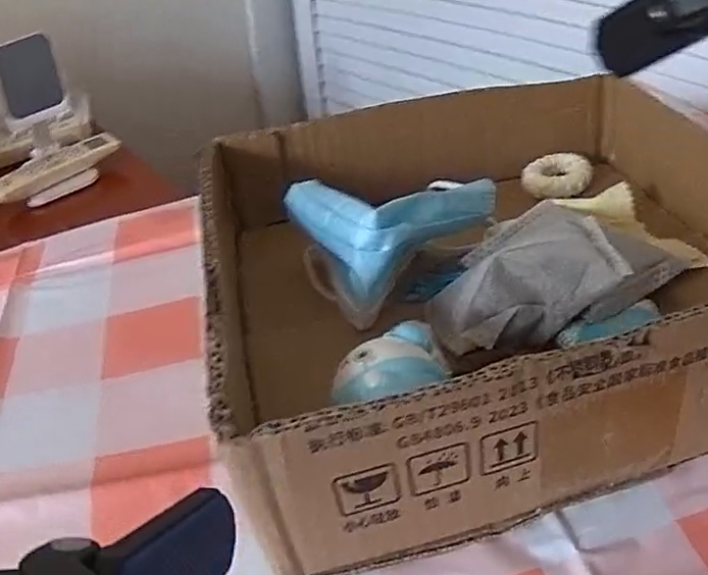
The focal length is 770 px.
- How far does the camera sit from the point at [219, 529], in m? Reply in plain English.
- From the lens, the point at [219, 529] is about 0.131 m away.
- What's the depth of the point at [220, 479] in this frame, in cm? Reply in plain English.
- The depth of the point at [220, 479] is 30.4 cm.
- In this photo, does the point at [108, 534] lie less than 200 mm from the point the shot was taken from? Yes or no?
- no
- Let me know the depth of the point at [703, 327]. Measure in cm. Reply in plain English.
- The camera is separated from the point at [703, 327] by 22.8 cm.
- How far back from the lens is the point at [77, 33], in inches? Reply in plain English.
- The depth of the point at [77, 33] is 35.3 in.
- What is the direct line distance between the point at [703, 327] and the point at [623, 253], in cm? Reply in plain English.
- distance from the point at [703, 327] to the point at [623, 253] is roughly 10.4 cm
